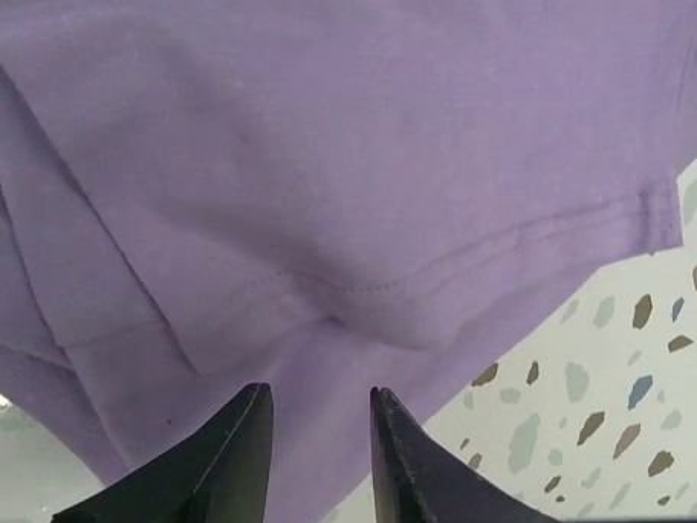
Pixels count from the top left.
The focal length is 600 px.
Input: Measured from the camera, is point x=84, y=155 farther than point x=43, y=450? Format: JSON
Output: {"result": false}
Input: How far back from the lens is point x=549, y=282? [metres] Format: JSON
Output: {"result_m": 0.201}
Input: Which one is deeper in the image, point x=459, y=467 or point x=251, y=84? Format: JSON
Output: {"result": "point x=251, y=84"}
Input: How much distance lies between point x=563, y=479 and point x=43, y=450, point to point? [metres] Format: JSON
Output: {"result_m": 0.219}
